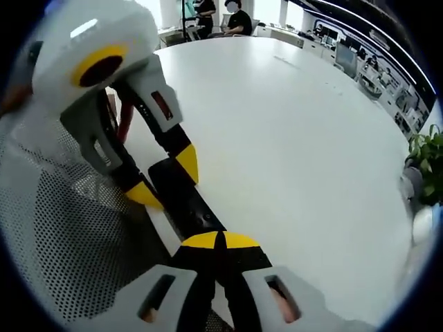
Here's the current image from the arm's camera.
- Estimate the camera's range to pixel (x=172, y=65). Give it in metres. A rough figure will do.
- 0.37m from the camera.
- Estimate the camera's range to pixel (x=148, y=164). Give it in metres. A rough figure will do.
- 0.18m from the camera.
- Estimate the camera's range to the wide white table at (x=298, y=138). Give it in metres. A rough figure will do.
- 0.21m from the camera.
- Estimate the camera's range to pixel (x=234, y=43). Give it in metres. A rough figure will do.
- 0.56m from the camera.
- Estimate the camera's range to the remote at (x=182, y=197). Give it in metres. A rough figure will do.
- 0.15m from the camera.
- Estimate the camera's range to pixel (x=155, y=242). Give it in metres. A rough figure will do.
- 0.13m from the camera.
